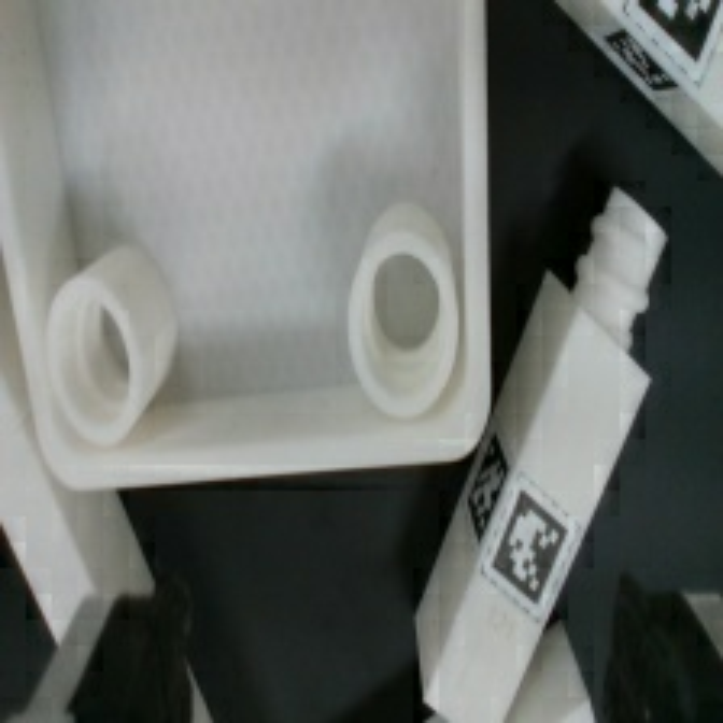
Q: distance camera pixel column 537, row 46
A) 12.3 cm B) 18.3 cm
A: B
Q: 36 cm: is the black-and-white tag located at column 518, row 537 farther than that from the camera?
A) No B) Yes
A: A
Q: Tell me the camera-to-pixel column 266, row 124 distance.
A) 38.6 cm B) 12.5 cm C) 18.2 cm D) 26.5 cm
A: C
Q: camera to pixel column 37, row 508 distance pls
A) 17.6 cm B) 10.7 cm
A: A
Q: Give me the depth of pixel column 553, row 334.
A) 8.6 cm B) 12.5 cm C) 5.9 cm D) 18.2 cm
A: D
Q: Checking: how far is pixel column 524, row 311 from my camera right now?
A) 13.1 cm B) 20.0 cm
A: B
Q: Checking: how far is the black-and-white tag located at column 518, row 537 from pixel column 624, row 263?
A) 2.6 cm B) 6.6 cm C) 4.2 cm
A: B
